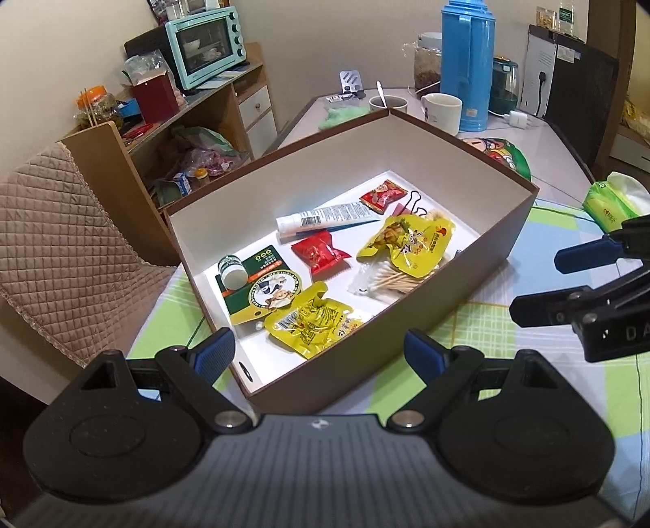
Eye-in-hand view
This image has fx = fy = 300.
Along the viewing direction, how far away is the spot at pixel (272, 199)?
About 0.388 metres from the camera.

Would the spot at pixel (319, 470) be farther from the viewpoint than the spot at pixel (84, 349)?
No

Please tell me whether the spot at pixel (287, 233) or the spot at pixel (251, 124) is farther from the camera.
That's the spot at pixel (251, 124).

depth of the spot at pixel (488, 226)
The spot at pixel (488, 226) sits about 0.352 metres away.

